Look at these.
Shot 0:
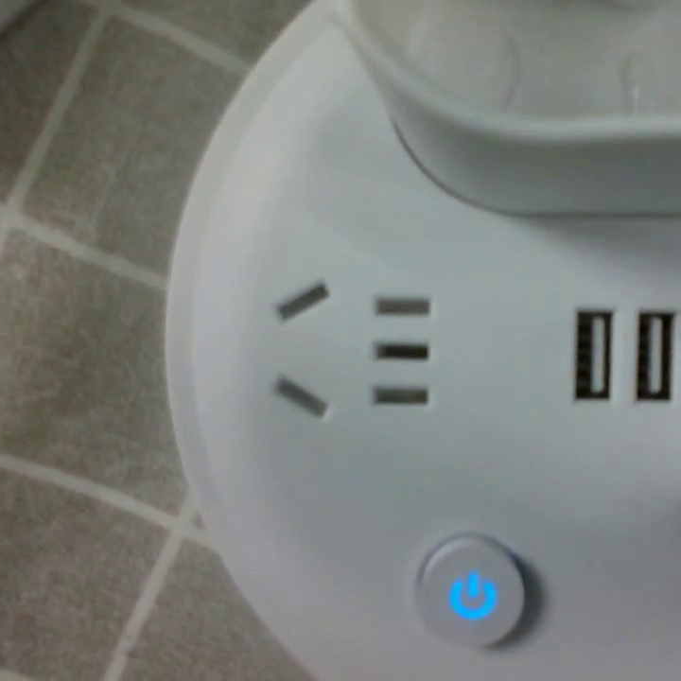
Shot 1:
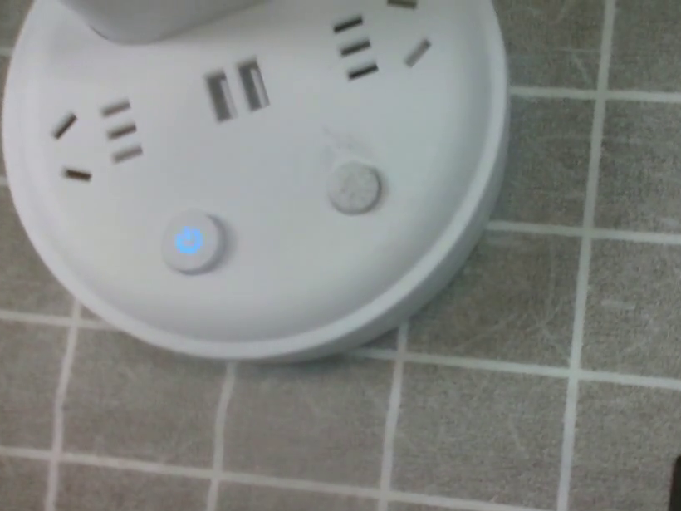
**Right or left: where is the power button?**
left

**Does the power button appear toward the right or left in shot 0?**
right

